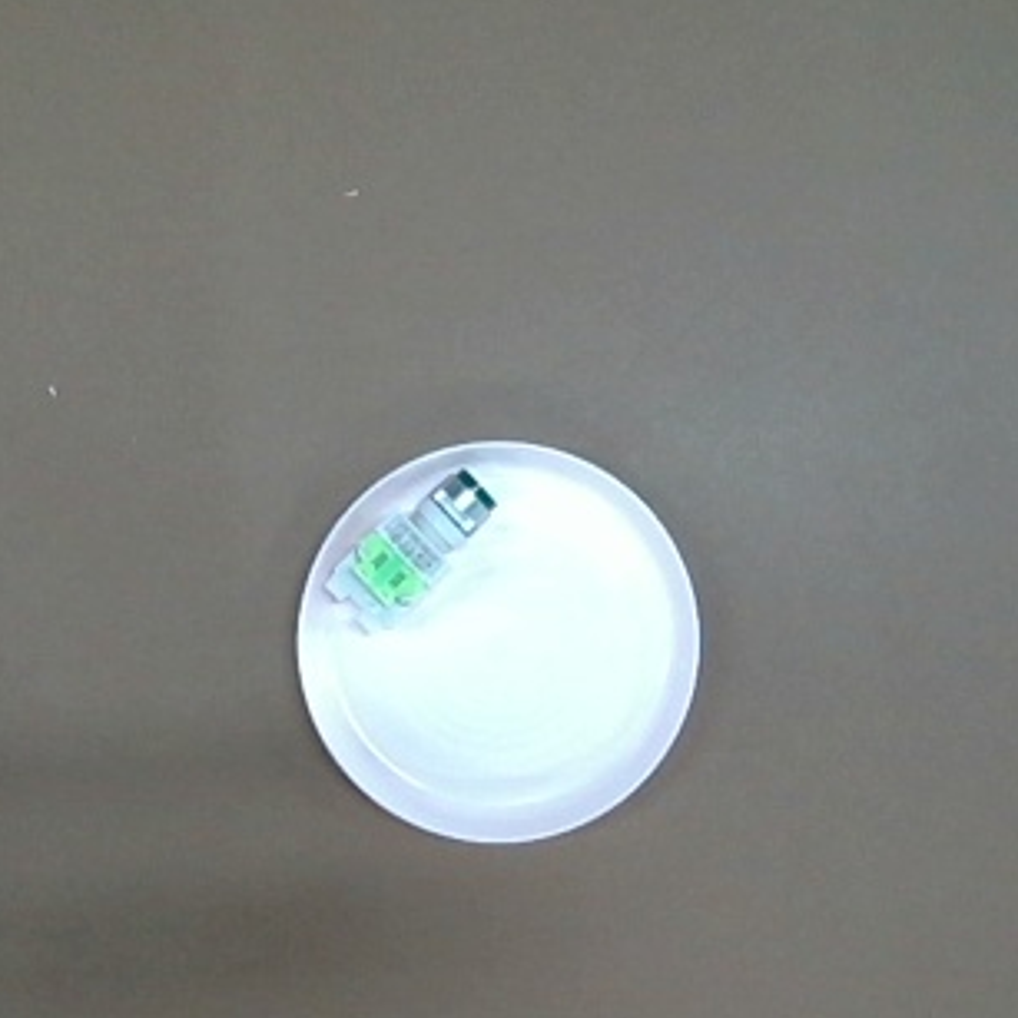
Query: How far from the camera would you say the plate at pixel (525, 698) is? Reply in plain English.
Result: Looking through the camera, the plate at pixel (525, 698) is about 60.6 centimetres away.
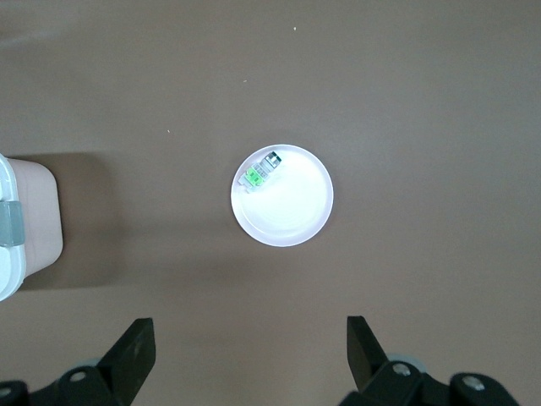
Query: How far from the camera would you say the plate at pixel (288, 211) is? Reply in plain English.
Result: Looking through the camera, the plate at pixel (288, 211) is about 60.7 centimetres away.
